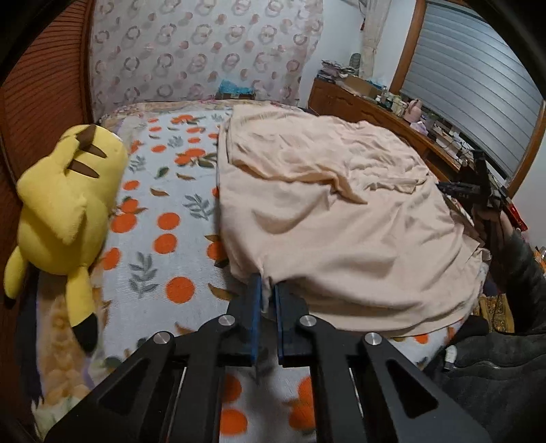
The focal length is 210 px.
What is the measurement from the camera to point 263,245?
0.153 metres

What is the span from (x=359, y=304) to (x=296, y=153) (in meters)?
0.199

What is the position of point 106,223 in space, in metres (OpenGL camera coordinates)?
(-0.374, 0.014, -0.384)

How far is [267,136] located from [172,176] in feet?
0.478

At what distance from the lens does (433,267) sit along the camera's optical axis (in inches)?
7.47

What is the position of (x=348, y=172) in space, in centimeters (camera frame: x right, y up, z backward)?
(10.9, 7.7, -26.7)

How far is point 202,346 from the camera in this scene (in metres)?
0.062

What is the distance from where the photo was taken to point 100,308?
0.347 ft

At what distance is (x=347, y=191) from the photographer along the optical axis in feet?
0.779

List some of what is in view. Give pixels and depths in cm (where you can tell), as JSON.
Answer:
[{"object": "dark sleeve", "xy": [522, 262]}, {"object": "garment", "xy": [341, 211], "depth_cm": 21.9}, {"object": "yellow plush toy", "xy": [65, 211]}, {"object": "bed", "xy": [163, 218], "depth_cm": 17.1}]

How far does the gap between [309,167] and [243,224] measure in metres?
0.120

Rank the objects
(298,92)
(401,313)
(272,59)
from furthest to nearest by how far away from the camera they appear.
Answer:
(298,92), (272,59), (401,313)

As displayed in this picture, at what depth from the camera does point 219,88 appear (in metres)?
1.672

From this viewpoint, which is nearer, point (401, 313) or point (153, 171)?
point (401, 313)

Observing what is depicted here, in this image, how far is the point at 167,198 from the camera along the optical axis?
0.613 ft

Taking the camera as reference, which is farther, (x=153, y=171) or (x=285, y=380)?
(x=153, y=171)

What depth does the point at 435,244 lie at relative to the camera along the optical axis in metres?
0.226

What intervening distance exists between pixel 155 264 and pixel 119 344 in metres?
0.067
